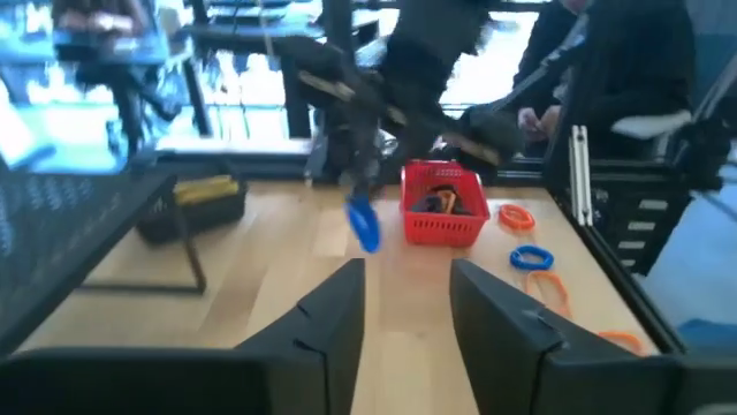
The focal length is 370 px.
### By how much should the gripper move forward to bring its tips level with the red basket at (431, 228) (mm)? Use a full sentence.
Moving straight along its axis, the tool tip reaches the level of the red basket at (431, 228) after 355 millimeters.

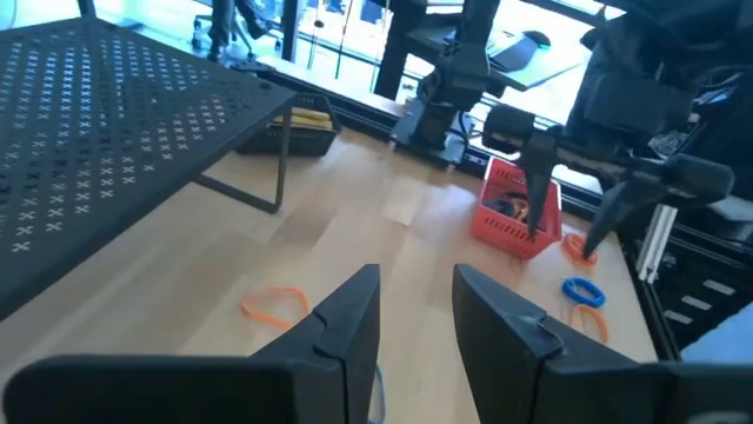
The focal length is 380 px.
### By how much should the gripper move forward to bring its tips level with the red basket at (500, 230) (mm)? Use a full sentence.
Moving straight along its axis, the tool tip reaches the level of the red basket at (500, 230) after 369 millimeters.

